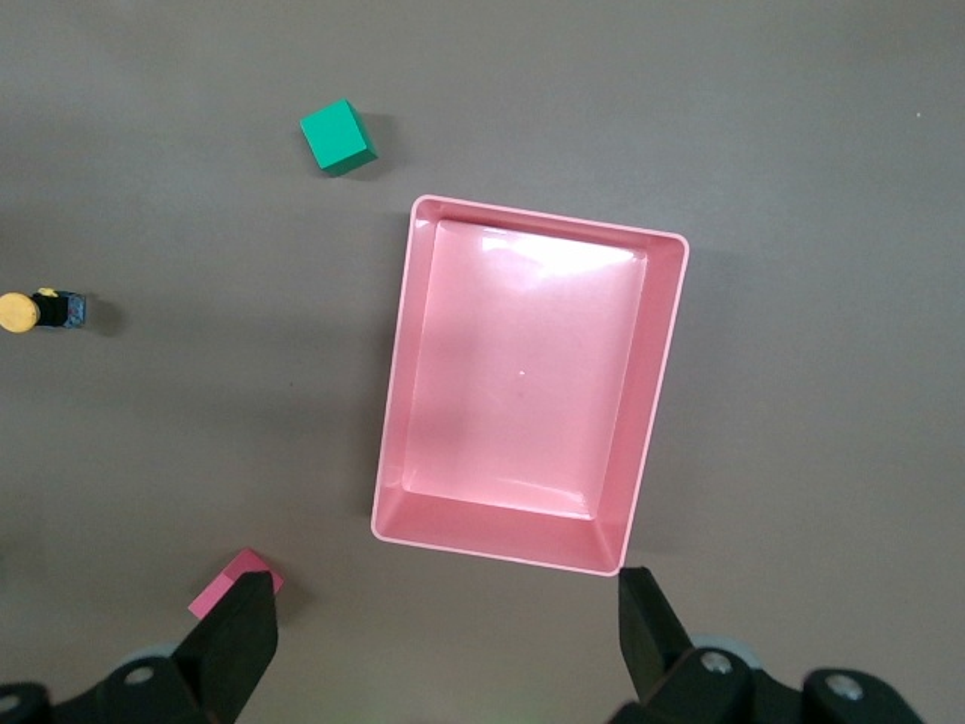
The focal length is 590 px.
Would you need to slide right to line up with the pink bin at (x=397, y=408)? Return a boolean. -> False
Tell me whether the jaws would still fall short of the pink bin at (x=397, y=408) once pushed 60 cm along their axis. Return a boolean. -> False
